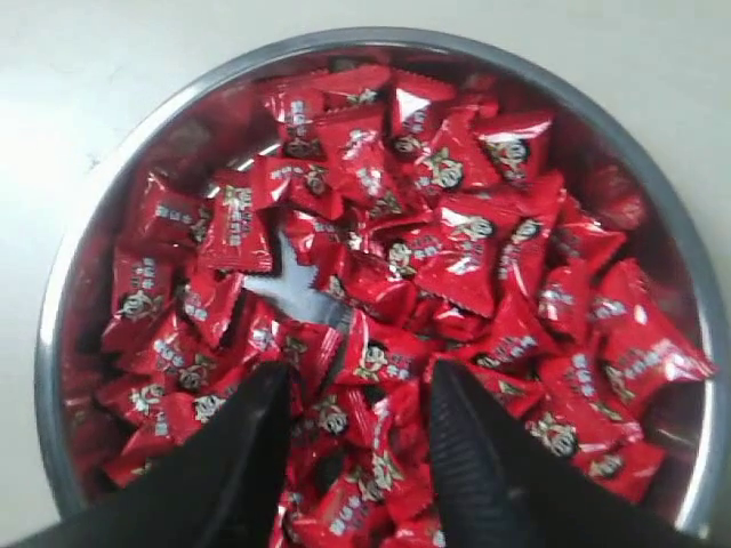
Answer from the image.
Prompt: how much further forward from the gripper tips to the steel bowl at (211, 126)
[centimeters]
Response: 13.2 cm.

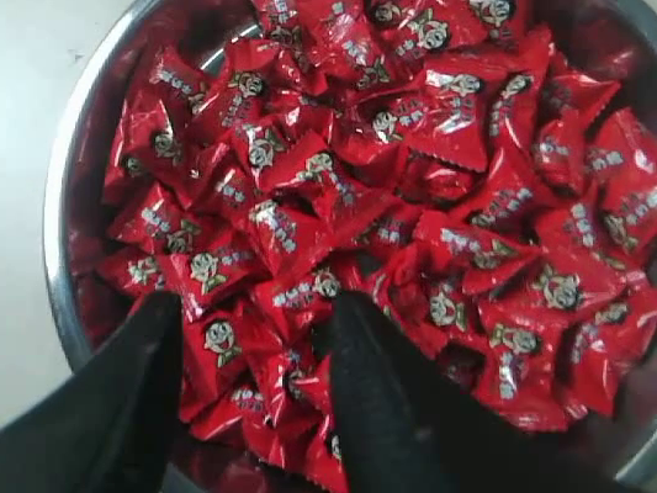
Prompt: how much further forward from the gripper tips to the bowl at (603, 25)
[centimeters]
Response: 12.1 cm.

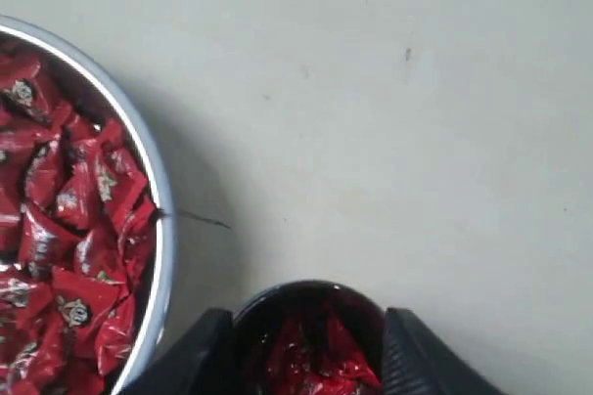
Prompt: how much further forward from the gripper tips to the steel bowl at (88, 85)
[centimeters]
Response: 12.9 cm.

